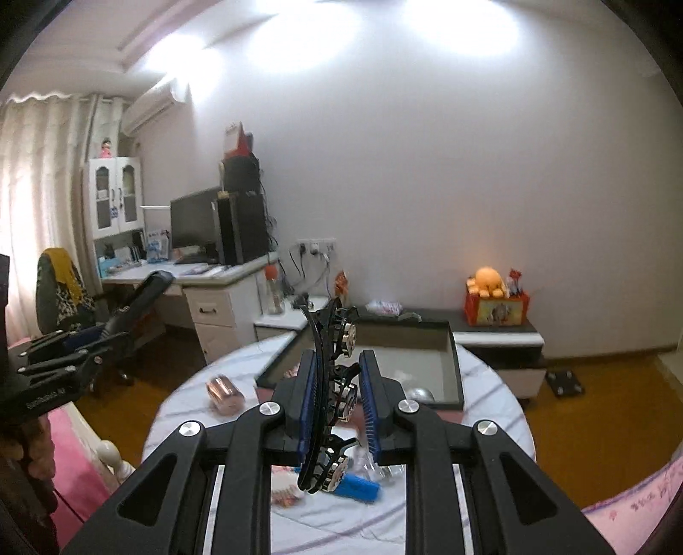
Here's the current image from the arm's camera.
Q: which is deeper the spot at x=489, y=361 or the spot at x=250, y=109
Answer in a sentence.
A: The farther one is the spot at x=250, y=109.
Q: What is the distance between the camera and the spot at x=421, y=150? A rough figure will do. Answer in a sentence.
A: The depth is 1.2 m.
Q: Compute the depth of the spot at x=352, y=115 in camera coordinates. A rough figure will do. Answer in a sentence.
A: I'd estimate 1.2 m.
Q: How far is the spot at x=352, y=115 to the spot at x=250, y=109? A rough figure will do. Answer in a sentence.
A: It comes to 0.7 m.
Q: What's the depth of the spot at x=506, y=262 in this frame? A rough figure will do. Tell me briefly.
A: 1.2 m.
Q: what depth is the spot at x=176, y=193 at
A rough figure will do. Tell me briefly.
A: Estimated at 1.7 m.
